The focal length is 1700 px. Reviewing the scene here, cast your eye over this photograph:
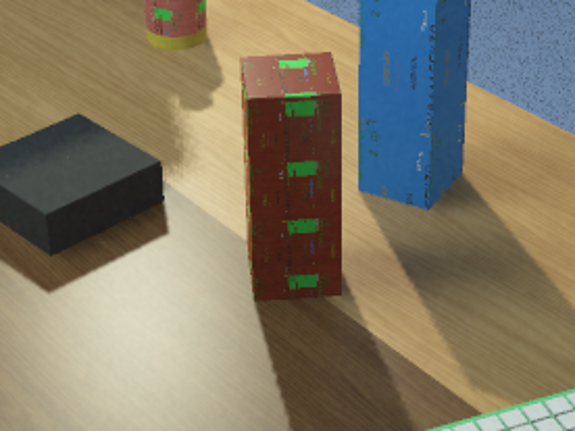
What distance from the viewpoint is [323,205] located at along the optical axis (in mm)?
1356

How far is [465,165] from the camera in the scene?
62.11 inches

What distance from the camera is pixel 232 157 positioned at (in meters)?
1.597

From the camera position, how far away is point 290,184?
4.406 ft

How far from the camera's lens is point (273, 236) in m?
1.368

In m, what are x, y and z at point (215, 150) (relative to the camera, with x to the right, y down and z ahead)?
(-0.068, -0.061, 1.607)

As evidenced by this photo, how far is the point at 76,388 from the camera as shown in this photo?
1.311 metres

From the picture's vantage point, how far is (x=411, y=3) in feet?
4.641

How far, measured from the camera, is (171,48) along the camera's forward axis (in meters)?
1.779

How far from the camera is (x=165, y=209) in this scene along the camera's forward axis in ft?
4.997
